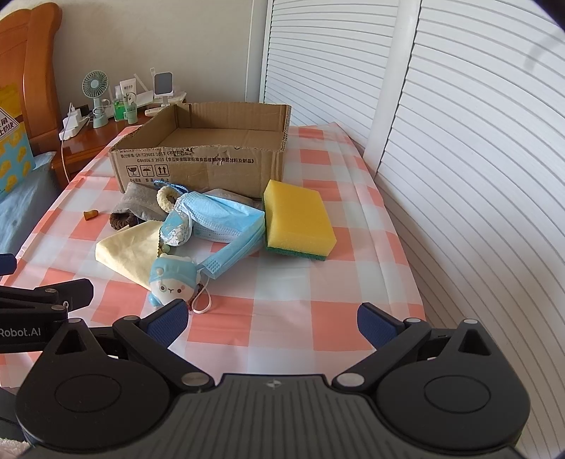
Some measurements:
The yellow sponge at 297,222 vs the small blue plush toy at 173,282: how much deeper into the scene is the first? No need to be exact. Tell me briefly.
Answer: Around 2 inches, I think.
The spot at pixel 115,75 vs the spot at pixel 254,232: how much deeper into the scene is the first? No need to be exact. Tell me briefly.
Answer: Around 19 inches, I think.
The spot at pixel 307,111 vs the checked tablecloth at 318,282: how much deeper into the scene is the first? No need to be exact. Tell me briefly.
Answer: Around 18 inches, I think.
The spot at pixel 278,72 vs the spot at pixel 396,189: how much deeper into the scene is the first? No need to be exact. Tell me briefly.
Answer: Around 15 inches, I think.
